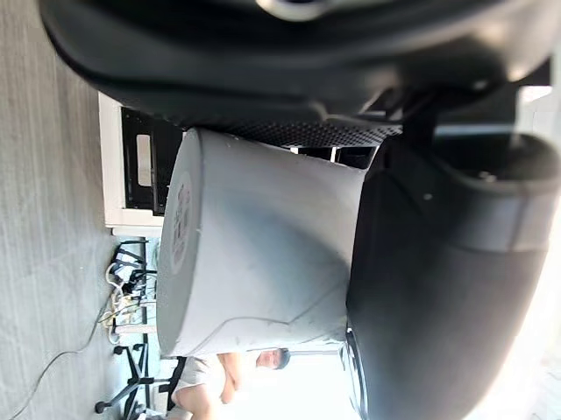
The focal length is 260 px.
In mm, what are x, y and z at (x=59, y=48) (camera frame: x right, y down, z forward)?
(-41, -31, 45)

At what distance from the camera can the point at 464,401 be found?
0.053 m

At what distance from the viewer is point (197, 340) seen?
64 millimetres

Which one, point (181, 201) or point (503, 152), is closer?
point (503, 152)

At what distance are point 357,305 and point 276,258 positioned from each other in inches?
0.93

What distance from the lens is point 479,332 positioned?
1.94 inches

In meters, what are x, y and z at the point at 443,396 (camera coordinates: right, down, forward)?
(0.031, 0.036, 0.053)

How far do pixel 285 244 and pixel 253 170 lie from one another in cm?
2.1

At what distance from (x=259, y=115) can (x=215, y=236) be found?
0.096 feet

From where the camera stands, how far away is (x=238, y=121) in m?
0.063

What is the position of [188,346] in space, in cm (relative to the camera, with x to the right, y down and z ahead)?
(-2.5, 3.0, 6.4)

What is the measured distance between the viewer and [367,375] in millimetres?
63

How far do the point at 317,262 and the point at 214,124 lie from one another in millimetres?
44

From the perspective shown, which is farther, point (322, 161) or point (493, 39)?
point (322, 161)

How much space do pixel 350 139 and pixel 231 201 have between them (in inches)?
1.51

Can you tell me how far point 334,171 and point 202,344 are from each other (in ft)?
0.196

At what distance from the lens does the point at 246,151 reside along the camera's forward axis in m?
0.071

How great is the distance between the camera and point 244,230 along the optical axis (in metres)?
0.064

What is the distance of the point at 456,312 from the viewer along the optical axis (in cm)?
4.9

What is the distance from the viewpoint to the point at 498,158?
4.4cm
